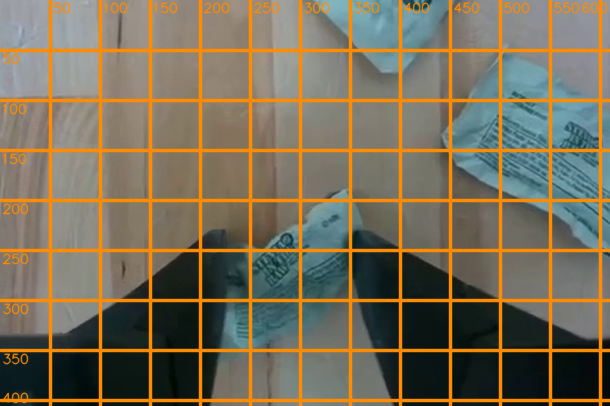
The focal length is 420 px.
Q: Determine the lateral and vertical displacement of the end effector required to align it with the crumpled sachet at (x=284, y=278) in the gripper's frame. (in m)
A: 0.002 m left, 0.004 m down
